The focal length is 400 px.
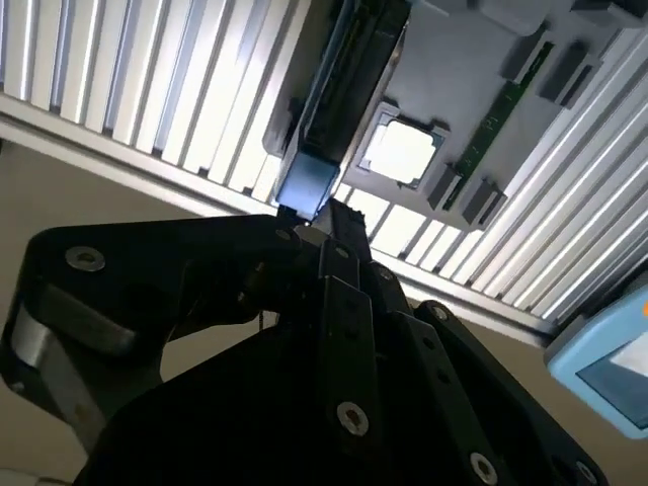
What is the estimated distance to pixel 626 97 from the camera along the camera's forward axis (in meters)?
0.307

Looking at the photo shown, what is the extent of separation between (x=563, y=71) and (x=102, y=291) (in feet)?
1.077

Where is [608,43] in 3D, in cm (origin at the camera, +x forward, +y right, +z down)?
(28.4, 20.4, -14.2)

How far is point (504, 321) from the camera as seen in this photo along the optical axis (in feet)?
1.416

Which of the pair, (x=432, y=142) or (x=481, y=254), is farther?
(x=481, y=254)

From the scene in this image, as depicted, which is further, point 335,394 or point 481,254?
point 481,254

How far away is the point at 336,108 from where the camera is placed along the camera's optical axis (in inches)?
6.40

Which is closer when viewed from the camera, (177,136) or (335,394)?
(335,394)

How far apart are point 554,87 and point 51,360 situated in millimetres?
336

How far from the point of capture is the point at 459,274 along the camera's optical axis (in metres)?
0.395

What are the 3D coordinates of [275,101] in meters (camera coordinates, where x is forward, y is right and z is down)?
(0.307, -0.035, -0.106)

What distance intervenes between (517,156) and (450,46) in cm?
10.7

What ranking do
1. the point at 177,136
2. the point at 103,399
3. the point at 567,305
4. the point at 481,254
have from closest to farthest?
the point at 103,399
the point at 177,136
the point at 481,254
the point at 567,305

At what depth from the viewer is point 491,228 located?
36.8 centimetres

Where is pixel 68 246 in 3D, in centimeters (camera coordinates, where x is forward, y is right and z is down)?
(7.5, -4.8, 0.1)

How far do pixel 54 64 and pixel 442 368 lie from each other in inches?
13.61

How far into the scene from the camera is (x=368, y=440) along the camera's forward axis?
64mm

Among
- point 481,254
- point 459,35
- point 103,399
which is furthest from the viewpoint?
point 481,254

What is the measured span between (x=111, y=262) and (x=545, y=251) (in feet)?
1.308

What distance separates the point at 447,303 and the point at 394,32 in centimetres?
31.5

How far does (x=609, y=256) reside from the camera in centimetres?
38.7

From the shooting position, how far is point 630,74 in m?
0.299

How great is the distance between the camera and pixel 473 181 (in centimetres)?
33.5
